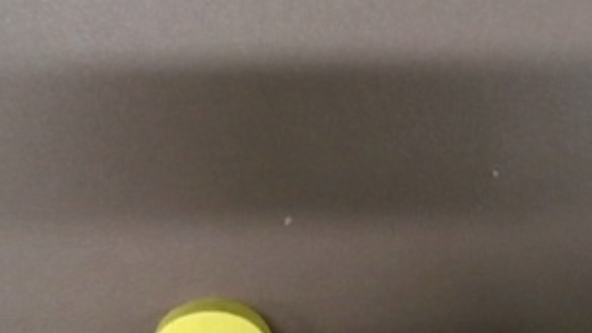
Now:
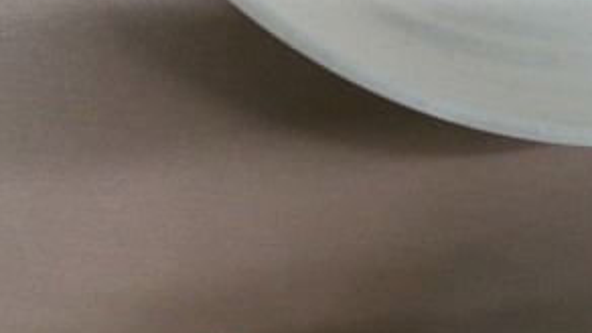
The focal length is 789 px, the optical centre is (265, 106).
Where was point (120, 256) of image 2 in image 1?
out of view
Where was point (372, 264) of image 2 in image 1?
out of view
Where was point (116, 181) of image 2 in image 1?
out of view
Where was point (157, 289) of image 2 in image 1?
out of view
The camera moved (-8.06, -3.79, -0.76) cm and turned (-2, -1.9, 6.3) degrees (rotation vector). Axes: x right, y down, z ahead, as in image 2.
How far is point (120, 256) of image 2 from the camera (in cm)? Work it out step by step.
In image 1: out of view, so can't triangulate
Depth by eye ~ 15.3 cm
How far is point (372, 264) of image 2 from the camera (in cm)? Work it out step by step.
In image 1: out of view, so can't triangulate
Depth by eye ~ 15.5 cm
